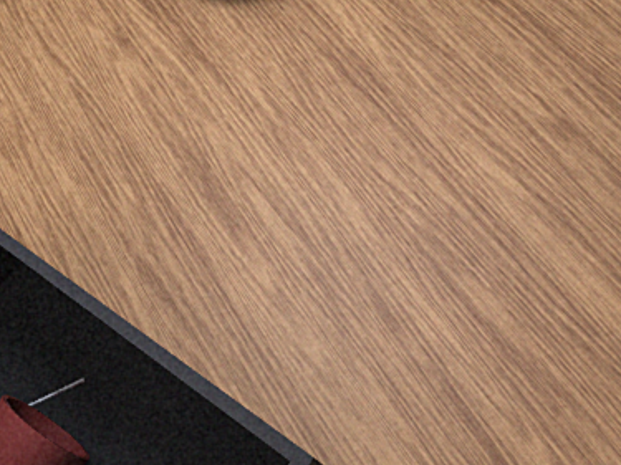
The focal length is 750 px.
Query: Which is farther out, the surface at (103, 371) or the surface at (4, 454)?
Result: The surface at (103, 371) lies farther out.
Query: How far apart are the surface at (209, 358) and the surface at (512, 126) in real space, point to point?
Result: About 24.0 centimeters, straight-line.
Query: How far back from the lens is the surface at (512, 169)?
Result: It's about 48.5 centimeters away.
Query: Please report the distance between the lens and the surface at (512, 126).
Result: Looks like 49.7 centimeters.
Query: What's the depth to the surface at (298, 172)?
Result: Somewhere near 51.2 centimeters.
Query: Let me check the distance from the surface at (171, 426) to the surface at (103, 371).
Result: Straight line: 6.2 centimeters.
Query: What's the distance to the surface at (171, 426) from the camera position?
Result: Maybe 45.1 centimeters.
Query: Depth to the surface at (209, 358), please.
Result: It's roughly 46.9 centimeters from the lens.
